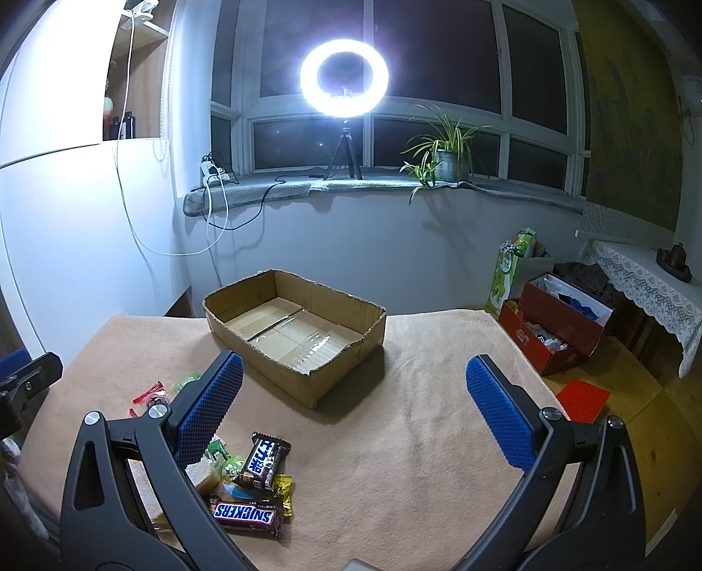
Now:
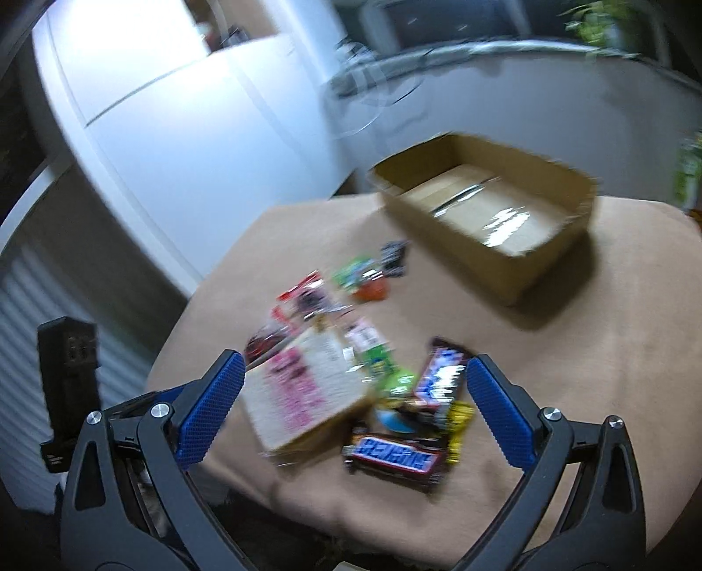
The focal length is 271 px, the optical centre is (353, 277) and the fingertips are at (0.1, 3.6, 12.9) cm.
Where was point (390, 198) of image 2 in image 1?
[217, 325]
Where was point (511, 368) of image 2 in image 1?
[316, 452]
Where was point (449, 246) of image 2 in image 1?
[261, 368]
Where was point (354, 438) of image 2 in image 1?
[212, 507]
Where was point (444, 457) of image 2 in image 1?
[281, 512]
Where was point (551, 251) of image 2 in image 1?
[339, 368]
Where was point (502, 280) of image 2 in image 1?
[301, 391]
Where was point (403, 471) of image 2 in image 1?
[254, 523]
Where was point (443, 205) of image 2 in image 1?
[260, 333]
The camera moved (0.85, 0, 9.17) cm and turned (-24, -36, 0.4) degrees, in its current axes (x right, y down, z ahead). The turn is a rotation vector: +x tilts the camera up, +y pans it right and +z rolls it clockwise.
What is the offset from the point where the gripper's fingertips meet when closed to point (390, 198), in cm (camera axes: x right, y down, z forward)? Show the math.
Match in image 1: (217, 325)
Lens distortion: too large to triangulate
Depth by eye: about 31.8 cm
Right of the camera: about 4.5 cm
Down from the camera: about -9.5 cm
From the fingertips = (right, down, depth) - fingertips = (4.5, -9.5, 31.8) - (0.1, 3.6, 12.9) = (4.4, -13.1, 18.9) cm
Would closing now pinch that exact spot? no
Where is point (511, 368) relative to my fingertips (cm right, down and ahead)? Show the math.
Match in image 1: (316, 452)
Lens distortion: too large to triangulate
Depth by eye: about 17.6 cm
Right of the camera: about 12.4 cm
Down from the camera: about 7.1 cm
From the fingertips = (right, down, depth) - fingertips = (12.4, 7.1, 17.6) - (0.1, 3.6, 12.9) = (12.3, 3.5, 4.7) cm
Would closing now pinch that exact spot? no
